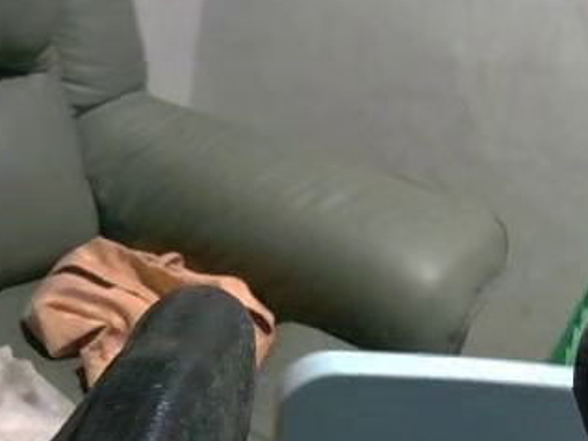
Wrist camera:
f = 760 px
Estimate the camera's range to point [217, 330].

8.9 cm.

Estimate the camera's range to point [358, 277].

86.0 cm.

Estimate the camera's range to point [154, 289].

87.9 cm.

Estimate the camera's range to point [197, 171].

97.4 cm.

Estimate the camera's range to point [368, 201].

92.4 cm.

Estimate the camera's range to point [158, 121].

105.1 cm.

